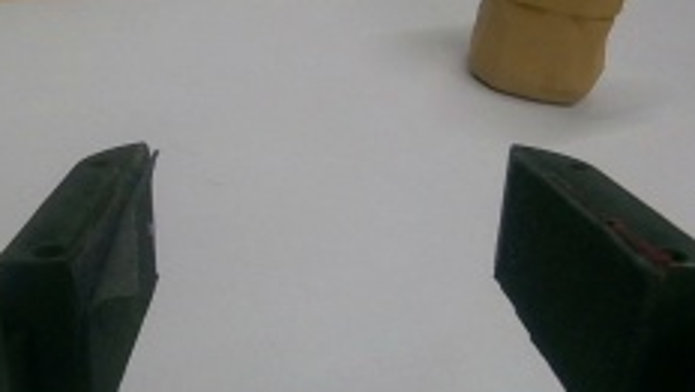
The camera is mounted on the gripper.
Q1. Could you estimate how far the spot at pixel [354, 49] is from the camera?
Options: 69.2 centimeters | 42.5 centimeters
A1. 42.5 centimeters

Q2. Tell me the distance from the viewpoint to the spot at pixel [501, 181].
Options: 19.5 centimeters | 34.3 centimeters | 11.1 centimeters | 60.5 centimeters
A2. 34.3 centimeters

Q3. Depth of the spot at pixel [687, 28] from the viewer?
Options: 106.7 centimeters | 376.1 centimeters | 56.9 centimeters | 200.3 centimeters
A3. 56.9 centimeters

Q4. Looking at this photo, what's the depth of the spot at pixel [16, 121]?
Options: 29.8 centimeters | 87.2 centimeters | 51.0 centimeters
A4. 29.8 centimeters

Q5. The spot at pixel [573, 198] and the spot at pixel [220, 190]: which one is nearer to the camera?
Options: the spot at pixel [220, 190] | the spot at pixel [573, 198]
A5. the spot at pixel [573, 198]

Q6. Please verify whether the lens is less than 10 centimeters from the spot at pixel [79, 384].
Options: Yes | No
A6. Yes

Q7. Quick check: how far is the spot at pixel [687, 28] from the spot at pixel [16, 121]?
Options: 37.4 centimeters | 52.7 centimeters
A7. 52.7 centimeters

